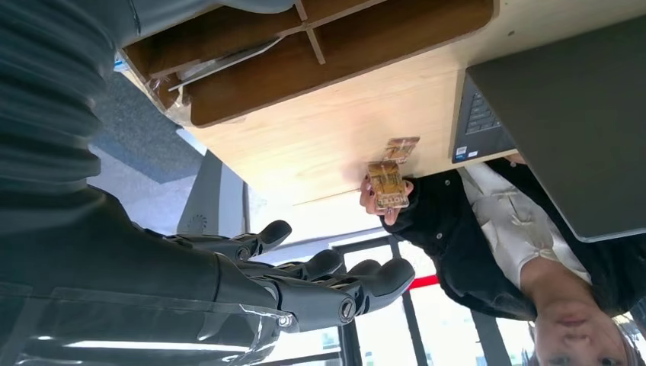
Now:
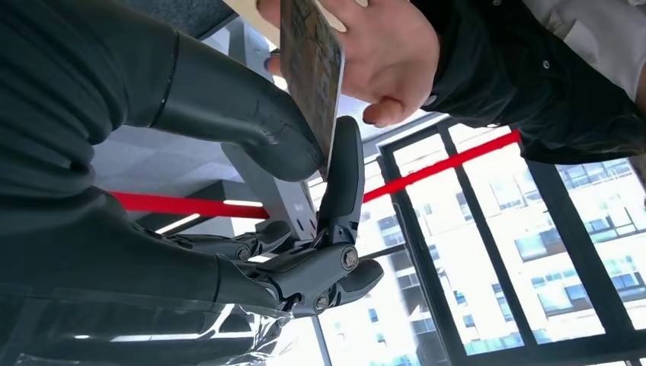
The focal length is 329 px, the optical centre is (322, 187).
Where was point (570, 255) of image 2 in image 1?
out of view
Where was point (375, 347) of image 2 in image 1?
out of view
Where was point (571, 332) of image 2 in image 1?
out of view
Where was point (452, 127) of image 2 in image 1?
[401, 243]
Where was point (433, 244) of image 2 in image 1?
[369, 357]
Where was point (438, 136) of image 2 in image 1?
[388, 246]
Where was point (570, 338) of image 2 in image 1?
out of view
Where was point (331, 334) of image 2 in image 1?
out of view
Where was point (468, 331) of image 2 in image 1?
out of view
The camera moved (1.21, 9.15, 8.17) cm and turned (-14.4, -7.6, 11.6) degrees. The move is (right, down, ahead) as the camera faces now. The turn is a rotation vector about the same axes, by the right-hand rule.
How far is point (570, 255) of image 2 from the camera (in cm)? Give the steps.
In image 1: out of view, so can't triangulate
Depth ≈ 272.2 cm
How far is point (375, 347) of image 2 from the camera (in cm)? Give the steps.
In image 1: out of view, so can't triangulate
Depth ≈ 337.1 cm
